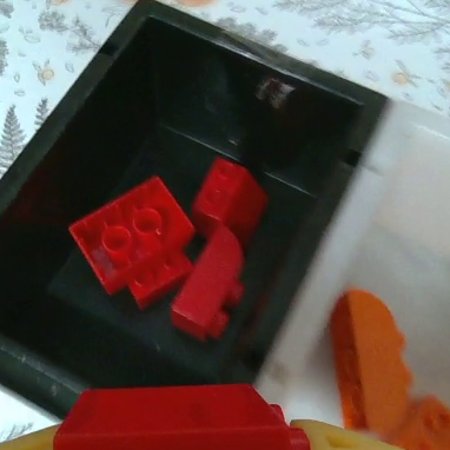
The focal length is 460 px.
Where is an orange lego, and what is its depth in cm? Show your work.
Pixel: (374, 376)
Endpoints: (359, 290), (383, 434)
Apparent size = sqrt((383 - 359)^2 + (434 - 290)^2) = 146 px
Real size ≈ 6.1 cm
Depth = focal length * real size / apparent size = 460 * 6.1 / 146 = 19.2 cm
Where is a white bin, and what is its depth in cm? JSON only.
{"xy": [441, 229], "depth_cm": 22.9}
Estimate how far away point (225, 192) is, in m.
0.23
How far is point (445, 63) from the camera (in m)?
0.29
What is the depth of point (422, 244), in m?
0.25
